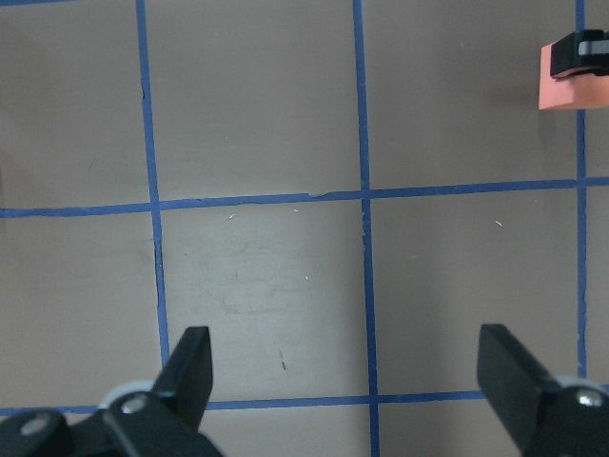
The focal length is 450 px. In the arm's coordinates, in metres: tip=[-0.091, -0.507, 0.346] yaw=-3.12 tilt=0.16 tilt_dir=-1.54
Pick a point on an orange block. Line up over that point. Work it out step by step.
Orange block: pixel (582, 90)
Going straight down, the gripper lands at: (330, 247)
Error right in the image ≈ 0.238 m
Error up in the image ≈ 0.153 m
Image right, in the arm's axes = (cos(yaw), sin(yaw)) = (cos(-3.12), sin(-3.12)) = (-1.000, -0.022)
Image up, in the arm's axes = (-sin(yaw), cos(yaw)) = (0.022, -1.000)
Move = error right × image right + error up × image up = 0.238 × (-1.000, -0.022) + 0.153 × (0.022, -1.000) = (-0.235, -0.158) m
New position = tip + move = (-0.091, -0.507) + (-0.235, -0.158) = (-0.326, -0.665) m
Distance to move = √((-0.235)² + (-0.158)²) = 0.283 m
Lined up before the move (within 0.02 m)? 0.283 ≥ 0.02, so no
